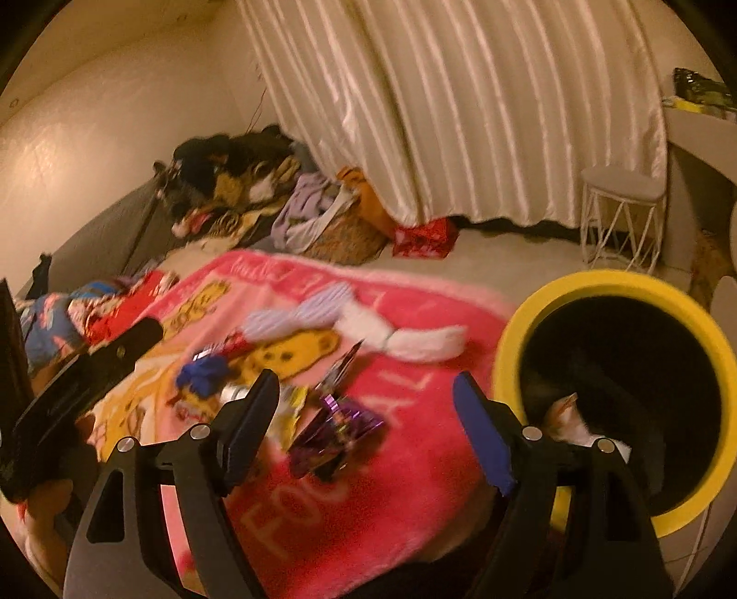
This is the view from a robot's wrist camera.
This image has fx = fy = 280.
pixel (x=443, y=179) camera distance = 129.6cm
estimated depth of pixel (x=484, y=323) = 28.1cm
closest between pixel (x=224, y=222) and pixel (x=352, y=536) = pixel (x=352, y=536)
pixel (x=269, y=103) depth (from camera) = 161.5cm
pixel (x=347, y=309) z distance from camera = 30.8cm
distance from camera to pixel (x=244, y=259) = 66.8cm
